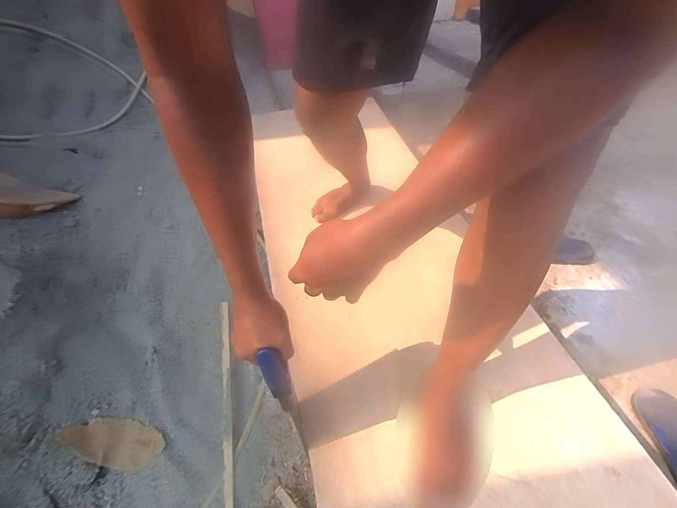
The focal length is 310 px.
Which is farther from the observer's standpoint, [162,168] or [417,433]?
[162,168]

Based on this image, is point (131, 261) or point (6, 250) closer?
point (6, 250)

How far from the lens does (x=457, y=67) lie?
5.081 feet

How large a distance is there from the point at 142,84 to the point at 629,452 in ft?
7.277

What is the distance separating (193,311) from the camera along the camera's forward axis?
3.261 ft

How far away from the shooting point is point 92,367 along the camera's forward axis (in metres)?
0.830

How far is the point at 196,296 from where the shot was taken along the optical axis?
1.023 metres

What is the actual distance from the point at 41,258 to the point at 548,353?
1.333 m

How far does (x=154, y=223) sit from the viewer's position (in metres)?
1.186

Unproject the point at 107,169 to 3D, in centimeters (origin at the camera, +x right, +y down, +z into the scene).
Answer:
(-102.1, -37.5, 137.7)

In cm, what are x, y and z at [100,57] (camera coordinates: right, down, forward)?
(-114.6, -94.4, 149.7)

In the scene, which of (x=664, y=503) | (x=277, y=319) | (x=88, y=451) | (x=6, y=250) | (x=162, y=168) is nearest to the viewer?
(x=277, y=319)

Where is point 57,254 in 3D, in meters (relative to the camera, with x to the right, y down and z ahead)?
(-0.829, 0.002, 0.919)

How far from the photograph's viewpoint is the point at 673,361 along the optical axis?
0.752m

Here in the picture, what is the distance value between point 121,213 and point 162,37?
1.188 meters

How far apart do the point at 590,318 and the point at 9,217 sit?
68.71 inches

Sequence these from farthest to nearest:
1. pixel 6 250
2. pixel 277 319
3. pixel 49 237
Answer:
pixel 49 237, pixel 6 250, pixel 277 319

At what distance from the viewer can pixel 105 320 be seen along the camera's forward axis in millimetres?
903

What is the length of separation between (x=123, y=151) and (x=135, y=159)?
0.062 metres

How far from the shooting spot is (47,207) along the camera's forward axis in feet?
3.711

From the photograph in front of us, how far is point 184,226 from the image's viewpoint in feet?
3.950

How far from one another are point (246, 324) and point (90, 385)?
708mm

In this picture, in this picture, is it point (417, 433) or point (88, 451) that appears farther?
point (88, 451)
